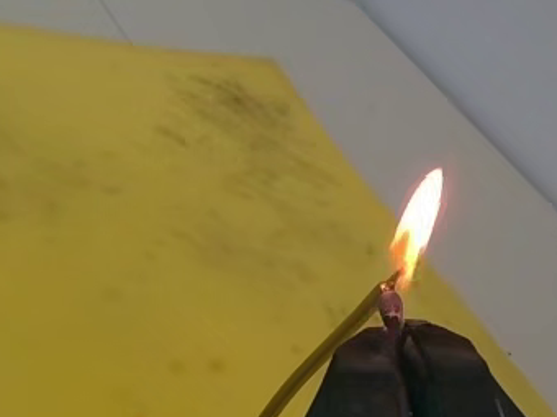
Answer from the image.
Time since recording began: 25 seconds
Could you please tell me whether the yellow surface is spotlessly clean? No, the yellow surface has dark smudges on it.
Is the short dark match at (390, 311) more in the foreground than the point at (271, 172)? Yep
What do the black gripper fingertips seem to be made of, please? They seem to be made of rubber or soft plastic.
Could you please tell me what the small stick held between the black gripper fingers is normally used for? Lighting things
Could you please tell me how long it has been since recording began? 25 seconds
